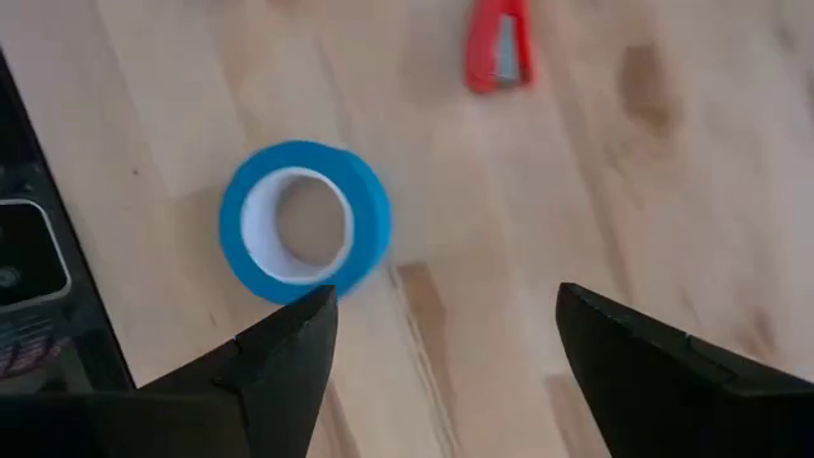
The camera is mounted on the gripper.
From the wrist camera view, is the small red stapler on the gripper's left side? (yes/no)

No.

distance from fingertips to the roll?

9.1 centimetres.

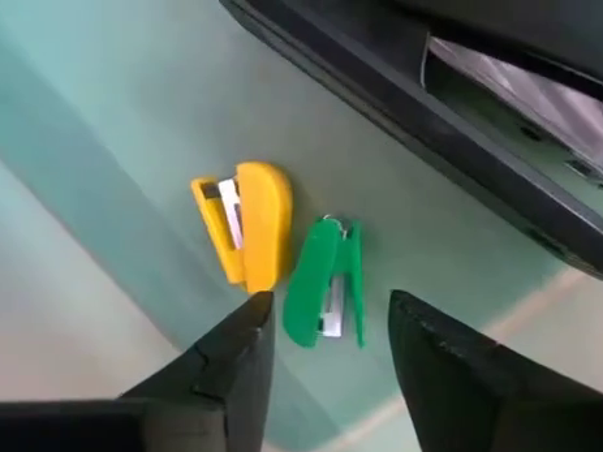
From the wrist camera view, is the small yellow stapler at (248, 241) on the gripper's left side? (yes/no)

Yes.

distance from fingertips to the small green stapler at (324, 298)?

1.6 centimetres.

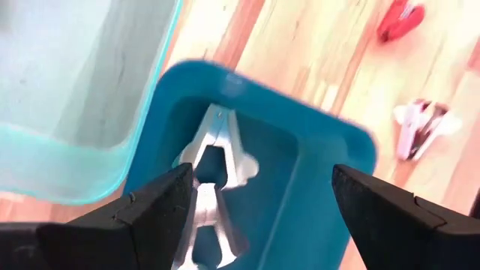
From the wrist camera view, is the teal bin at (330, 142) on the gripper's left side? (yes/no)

No.

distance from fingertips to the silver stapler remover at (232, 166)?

4.8 centimetres.

